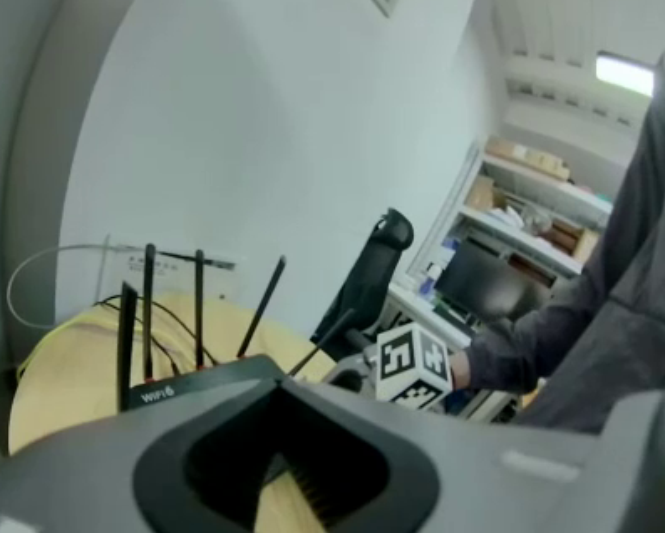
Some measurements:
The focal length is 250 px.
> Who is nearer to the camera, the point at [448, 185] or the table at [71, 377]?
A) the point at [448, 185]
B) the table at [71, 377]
B
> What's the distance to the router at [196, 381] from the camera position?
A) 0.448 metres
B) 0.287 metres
B
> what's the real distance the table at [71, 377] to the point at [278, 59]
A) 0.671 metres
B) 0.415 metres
A
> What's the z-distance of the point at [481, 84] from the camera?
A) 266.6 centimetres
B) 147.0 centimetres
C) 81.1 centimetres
B
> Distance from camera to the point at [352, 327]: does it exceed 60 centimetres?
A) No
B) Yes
B
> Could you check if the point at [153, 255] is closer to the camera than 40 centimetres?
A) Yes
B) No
A
